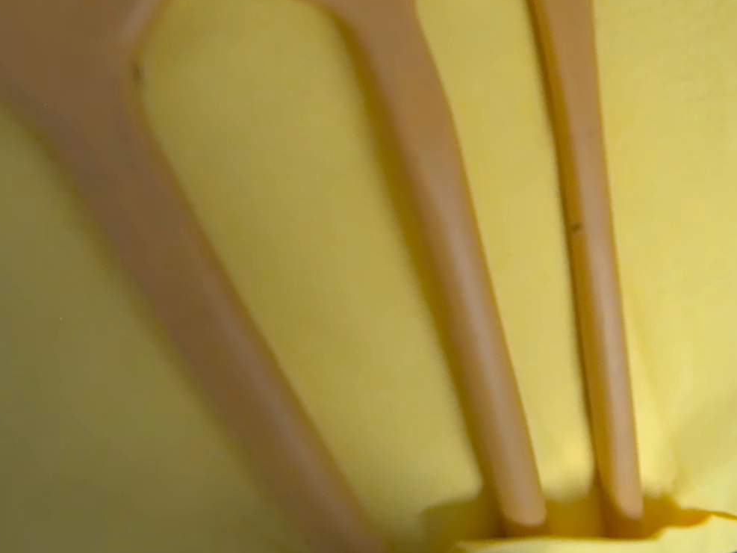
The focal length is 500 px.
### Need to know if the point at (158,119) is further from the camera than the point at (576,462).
no

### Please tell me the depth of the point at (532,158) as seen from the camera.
6.9cm

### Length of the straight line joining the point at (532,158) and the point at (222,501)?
5.9cm

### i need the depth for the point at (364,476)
7.4cm

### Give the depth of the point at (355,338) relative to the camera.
7.0cm

